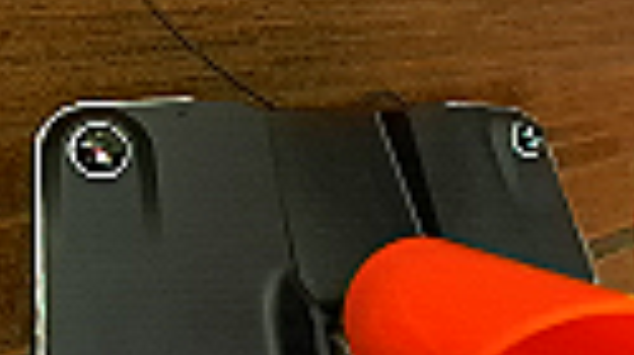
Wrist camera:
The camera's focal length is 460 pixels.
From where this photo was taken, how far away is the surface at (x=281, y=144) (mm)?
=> 572
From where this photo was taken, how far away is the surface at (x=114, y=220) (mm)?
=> 411
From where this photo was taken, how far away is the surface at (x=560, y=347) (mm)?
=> 178
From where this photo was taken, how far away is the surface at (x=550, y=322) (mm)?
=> 140
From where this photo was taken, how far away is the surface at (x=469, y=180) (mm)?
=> 609
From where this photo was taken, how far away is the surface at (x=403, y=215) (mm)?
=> 585
